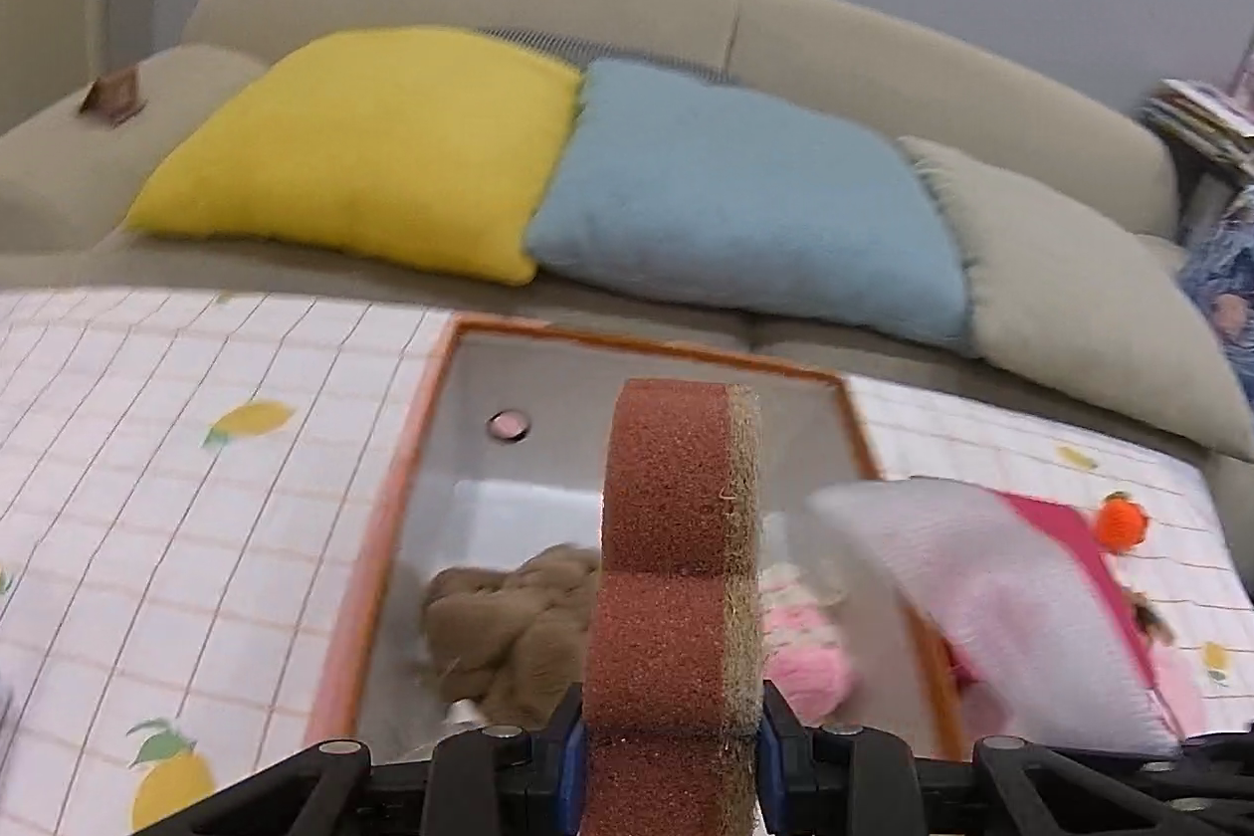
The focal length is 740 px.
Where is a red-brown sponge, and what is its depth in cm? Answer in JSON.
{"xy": [673, 683], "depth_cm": 12.5}
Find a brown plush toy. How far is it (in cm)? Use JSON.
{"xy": [507, 638], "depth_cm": 27.6}
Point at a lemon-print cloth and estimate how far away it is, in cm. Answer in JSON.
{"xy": [125, 490], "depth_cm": 36.9}
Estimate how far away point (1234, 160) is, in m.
1.010
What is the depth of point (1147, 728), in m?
0.149
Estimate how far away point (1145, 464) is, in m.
0.660
